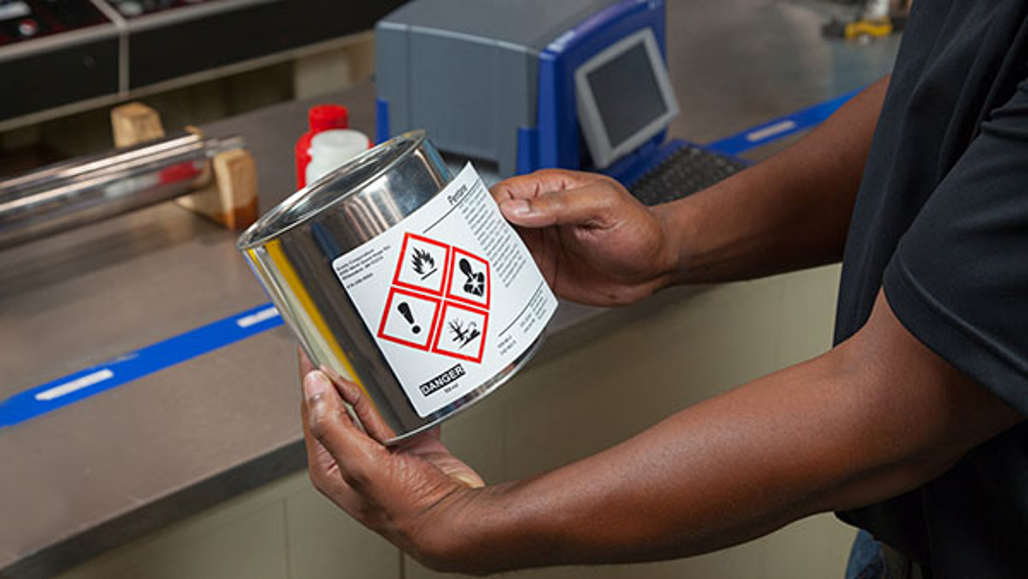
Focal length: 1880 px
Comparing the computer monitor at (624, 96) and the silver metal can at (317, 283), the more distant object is the computer monitor.
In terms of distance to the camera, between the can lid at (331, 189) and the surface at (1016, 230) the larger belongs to the can lid at (331, 189).
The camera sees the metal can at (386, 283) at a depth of five feet.
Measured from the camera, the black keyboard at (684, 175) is seven feet away.
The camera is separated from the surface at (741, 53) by nine feet.
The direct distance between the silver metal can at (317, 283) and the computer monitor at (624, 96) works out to three feet.
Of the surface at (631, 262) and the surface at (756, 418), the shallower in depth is the surface at (756, 418).
